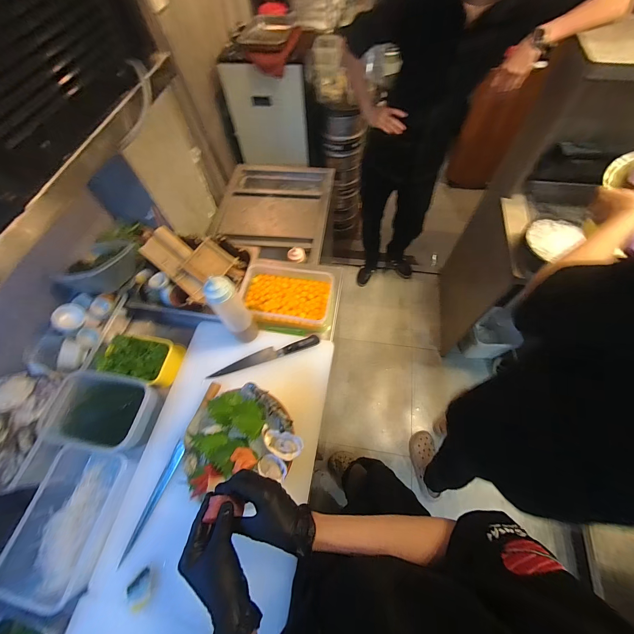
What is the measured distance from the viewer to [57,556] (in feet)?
1.897

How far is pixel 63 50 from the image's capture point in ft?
1.184

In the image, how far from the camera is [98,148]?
0.410 metres

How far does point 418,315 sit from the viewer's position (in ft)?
6.100

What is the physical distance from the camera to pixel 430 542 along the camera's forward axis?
0.386 metres

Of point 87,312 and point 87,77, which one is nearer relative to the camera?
point 87,77

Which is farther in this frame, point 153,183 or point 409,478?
point 409,478

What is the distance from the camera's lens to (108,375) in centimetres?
71.1

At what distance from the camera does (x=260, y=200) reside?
1251 mm

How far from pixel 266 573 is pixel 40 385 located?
2.288ft

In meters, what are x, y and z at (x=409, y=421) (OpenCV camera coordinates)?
(0.536, 0.603, 1.602)

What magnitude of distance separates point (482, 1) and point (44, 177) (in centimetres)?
124.1

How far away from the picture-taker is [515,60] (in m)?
0.879

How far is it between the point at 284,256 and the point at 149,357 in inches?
21.47

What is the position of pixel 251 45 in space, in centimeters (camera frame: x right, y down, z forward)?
(-30.5, -126.6, 129.7)

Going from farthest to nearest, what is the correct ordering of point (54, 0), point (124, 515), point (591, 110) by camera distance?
1. point (591, 110)
2. point (124, 515)
3. point (54, 0)

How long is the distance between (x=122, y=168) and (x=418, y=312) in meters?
1.692

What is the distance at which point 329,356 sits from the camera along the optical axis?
0.749m

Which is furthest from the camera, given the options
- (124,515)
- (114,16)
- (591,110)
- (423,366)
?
(423,366)

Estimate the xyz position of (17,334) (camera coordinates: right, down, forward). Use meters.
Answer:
(-0.757, 0.046, 0.704)

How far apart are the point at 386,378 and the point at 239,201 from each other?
4.230ft

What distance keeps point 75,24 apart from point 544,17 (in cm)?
118.7

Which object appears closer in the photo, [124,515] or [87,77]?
[87,77]
